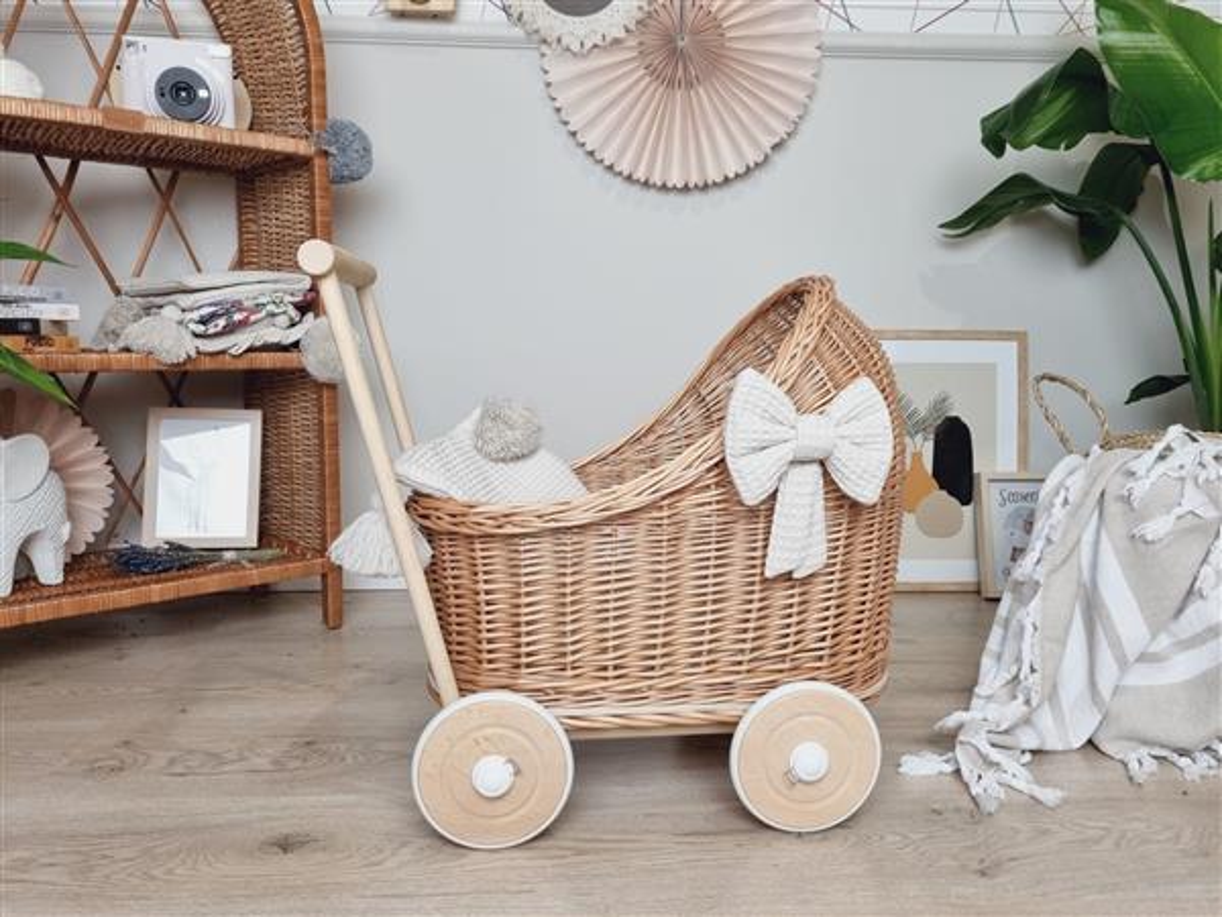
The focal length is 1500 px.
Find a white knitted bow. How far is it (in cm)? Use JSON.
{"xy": [803, 461], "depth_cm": 140.8}
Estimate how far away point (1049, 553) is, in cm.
165.9
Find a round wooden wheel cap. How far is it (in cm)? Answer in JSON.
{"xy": [491, 771], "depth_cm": 140.4}
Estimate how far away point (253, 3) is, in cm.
210.2
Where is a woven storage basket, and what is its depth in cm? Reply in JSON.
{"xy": [679, 557], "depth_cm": 142.9}
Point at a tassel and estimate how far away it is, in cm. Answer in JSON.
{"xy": [373, 547], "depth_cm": 143.6}
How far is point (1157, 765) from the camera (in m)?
1.602
